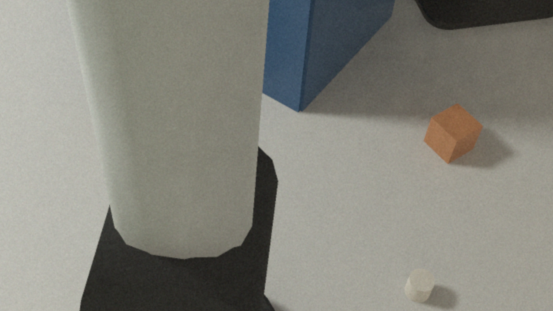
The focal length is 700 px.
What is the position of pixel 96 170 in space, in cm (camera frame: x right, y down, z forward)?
(-16.6, 1.4, 64.6)

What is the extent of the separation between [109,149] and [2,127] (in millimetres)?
423

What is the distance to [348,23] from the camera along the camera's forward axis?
690mm

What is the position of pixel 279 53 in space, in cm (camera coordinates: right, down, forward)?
(0.3, -9.6, 66.0)

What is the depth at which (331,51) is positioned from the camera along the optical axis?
68.7 cm

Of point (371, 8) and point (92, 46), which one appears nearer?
point (92, 46)

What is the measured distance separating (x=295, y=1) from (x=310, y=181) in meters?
0.164

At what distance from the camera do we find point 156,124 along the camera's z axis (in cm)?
26.8

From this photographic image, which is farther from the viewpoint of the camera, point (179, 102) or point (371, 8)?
point (371, 8)

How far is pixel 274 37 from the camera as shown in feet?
2.132

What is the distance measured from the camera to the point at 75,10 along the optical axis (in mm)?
244

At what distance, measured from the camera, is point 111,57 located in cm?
24.6

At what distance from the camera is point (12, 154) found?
0.652m

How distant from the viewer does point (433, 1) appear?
806 mm

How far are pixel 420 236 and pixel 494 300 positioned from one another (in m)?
0.082

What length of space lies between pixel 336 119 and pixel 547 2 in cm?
31.4
